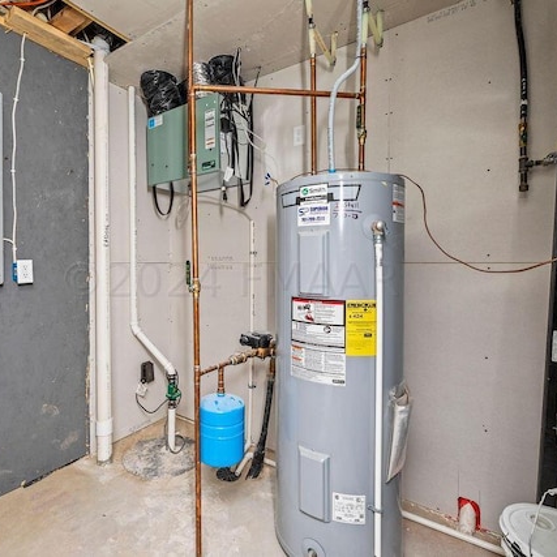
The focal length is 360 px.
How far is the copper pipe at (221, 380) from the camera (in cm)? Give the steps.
Opposite edges: (221, 367), (221, 394)
Physical size ≈ 11.9 cm
Size in pixels = 394 - 367 = 27 px
Depth = focal length · physical size / size in pixels = 360 · 11.9 / 27 = 158.7 cm
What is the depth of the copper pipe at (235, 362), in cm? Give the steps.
Opposite edges: (198, 370), (266, 350)
Physical size ≈ 33.2 cm
Size in pixels = √((266 - 198)² + (370 - 350)²) = 71 px
Depth = focal length · physical size / size in pixels = 360 · 33.2 / 71 = 168.3 cm
